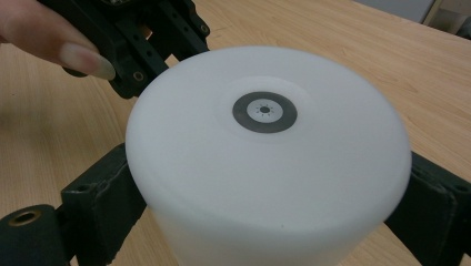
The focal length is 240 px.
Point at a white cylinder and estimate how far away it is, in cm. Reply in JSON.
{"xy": [272, 184], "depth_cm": 5.6}
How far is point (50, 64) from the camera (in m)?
0.317
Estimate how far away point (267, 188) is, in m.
0.055
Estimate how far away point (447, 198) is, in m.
0.060
